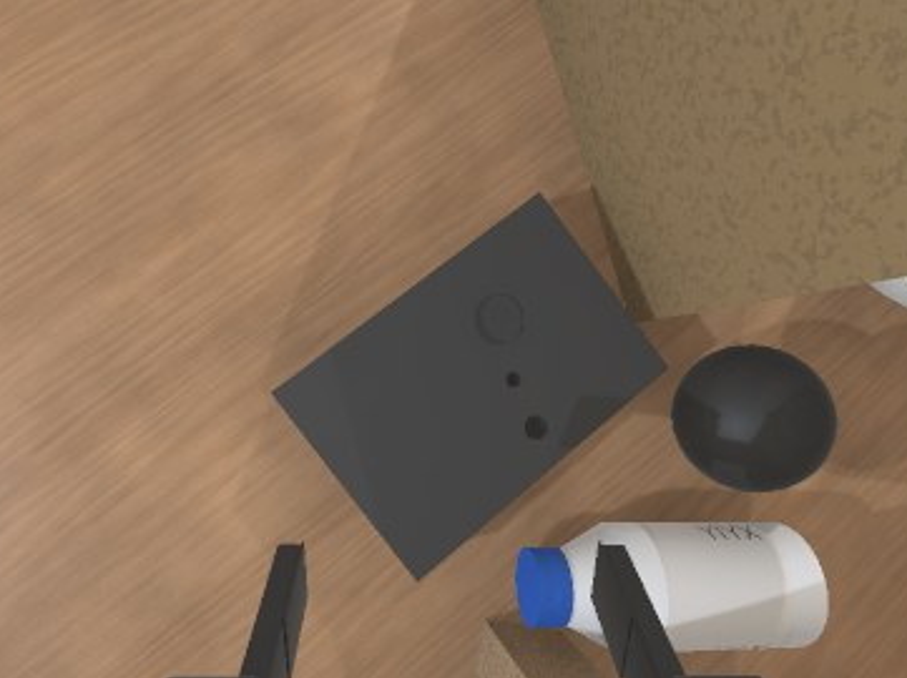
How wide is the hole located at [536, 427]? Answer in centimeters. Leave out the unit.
1.0
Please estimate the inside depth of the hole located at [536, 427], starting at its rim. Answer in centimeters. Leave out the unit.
0.9
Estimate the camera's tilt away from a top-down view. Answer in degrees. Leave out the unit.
13
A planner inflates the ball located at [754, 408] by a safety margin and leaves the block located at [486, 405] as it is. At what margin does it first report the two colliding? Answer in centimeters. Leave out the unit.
1.2
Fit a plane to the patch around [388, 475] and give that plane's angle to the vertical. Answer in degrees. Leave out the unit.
90
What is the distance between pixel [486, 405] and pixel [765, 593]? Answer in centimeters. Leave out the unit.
12.8
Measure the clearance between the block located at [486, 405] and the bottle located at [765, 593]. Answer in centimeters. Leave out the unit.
2.2
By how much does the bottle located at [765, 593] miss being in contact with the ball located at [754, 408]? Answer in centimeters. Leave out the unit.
1.5
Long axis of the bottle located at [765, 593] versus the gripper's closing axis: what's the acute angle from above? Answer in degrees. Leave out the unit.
2
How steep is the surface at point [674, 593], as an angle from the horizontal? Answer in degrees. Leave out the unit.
10
